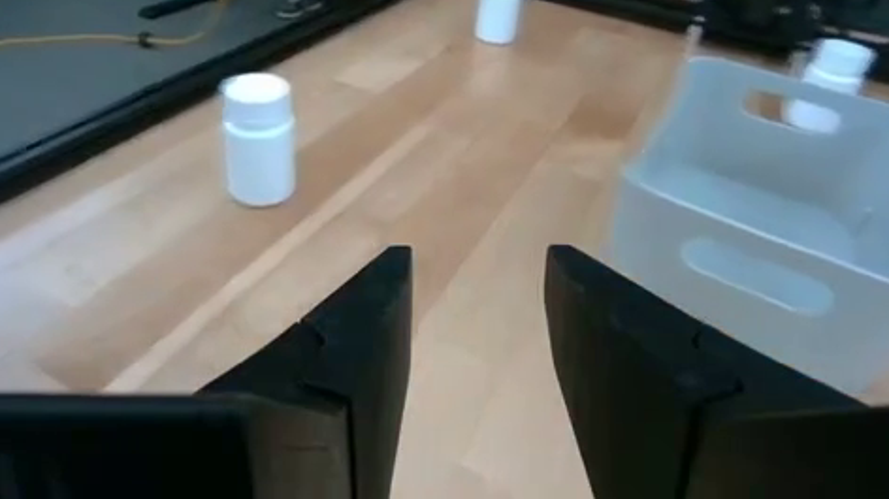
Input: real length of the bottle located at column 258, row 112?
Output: 0.078 m
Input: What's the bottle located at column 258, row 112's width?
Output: 0.039 m
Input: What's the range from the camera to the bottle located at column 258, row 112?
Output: 0.335 m
